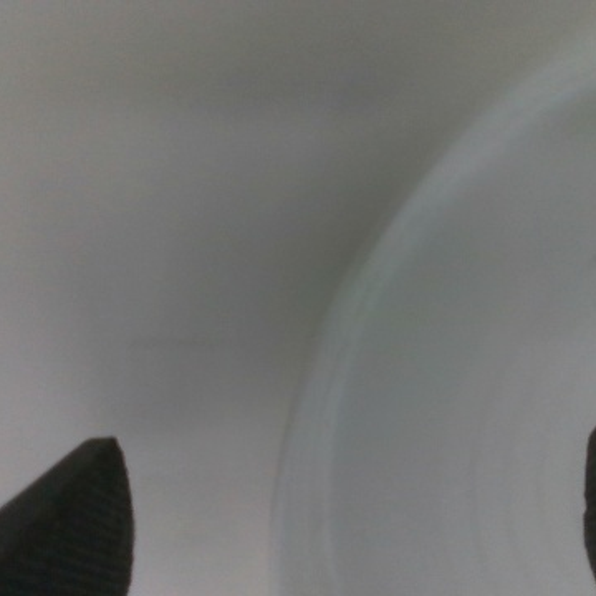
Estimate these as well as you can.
lens-to-white bowl at (586, 331) distance = 151 millimeters.
the white bowl at (586, 331) side-to-side offset relative to the gripper = 46 millimeters to the right.
in-hand camera vertical offset from the tool axis to the white bowl at (586, 331) = 12 millimeters up.
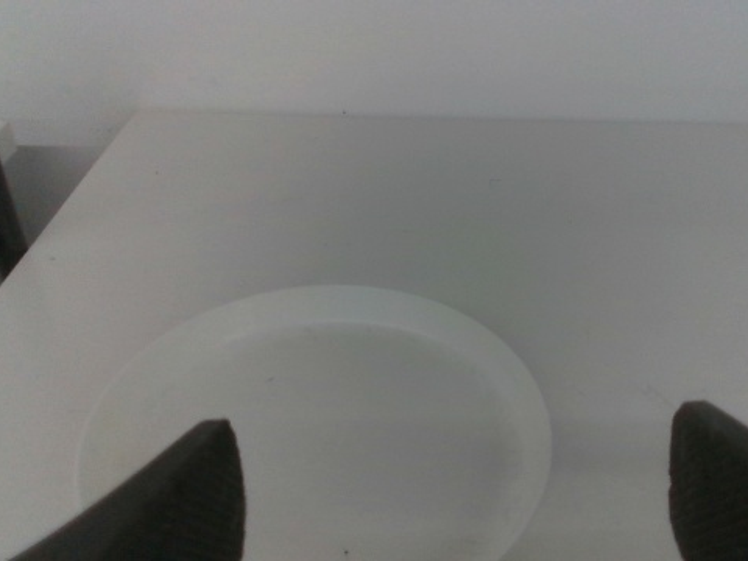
lens-to-white bowl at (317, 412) distance = 327 millimeters.
the white bowl side-to-side offset relative to the gripper = 60 millimeters to the left.
